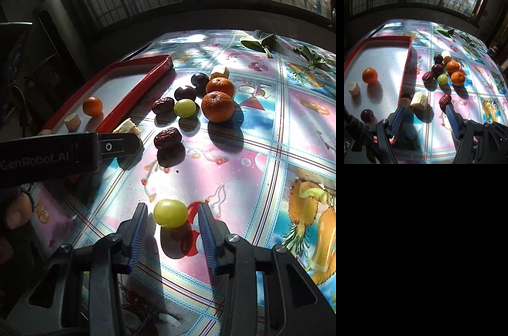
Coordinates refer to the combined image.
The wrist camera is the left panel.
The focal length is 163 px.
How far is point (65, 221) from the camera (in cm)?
15.1
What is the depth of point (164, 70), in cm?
26.2
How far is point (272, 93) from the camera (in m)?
0.183
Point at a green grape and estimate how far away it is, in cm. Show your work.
Position in the image: (170, 212)
Opposite edges: (153, 212), (188, 215)
Size in pixels = sqrt((188 - 153)^2 + (215 - 212)^2) = 35 px
Real size ≈ 2.6 cm
Distance = focal length * real size / size in pixels = 163 * 2.6 / 35 = 12.1 cm
